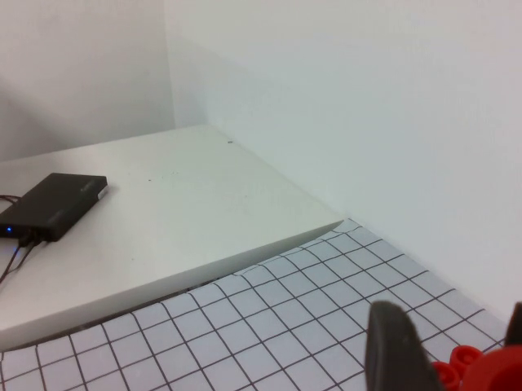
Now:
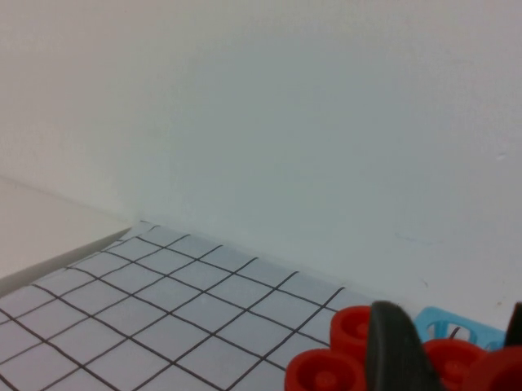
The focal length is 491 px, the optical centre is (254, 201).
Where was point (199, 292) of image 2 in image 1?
[384, 287]
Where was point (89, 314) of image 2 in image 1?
[318, 286]
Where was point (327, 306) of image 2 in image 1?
[467, 320]
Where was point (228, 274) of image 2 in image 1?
[405, 279]
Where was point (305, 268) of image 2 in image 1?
[461, 288]
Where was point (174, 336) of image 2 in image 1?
[366, 315]
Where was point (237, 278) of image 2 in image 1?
[410, 284]
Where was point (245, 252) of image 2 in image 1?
[420, 263]
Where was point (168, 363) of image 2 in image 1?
[362, 330]
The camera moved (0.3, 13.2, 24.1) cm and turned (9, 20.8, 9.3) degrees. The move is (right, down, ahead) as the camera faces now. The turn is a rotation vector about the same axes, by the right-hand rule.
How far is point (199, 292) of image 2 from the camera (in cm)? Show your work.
Match in image 1: (384, 287)
Lens distortion: small
With the camera's turn undone = (384, 287) rotated by (-9, -20.8, -9.3) degrees = (223, 357)
Disparity in y = 357 - 292 = 65 px
Pixels from centre = 357 - 201 = 156 px
Depth = (focal length * move down - pixels from centre * move ahead) / disparity = (491 * 13.2 - 156 * 24.1) / 65 = (6481.2 - 3759.6) / 65 = 2721.6 / 65 = 41.9 cm
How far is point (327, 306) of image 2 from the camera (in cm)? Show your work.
Match in image 1: (467, 320)
Lens distortion: small
With the camera's turn undone = (467, 320) rotated by (-9, -20.8, -9.3) degrees = (303, 370)
Disparity in y = 370 - 306 = 64 px
Pixels from centre = 370 - 201 = 169 px
Depth = (focal length * move down - pixels from centre * move ahead) / disparity = (491 * 13.2 - 169 * 24.1) / 64 = (6481.2 - 4072.9) / 64 = 2408.3 / 64 = 37.6 cm
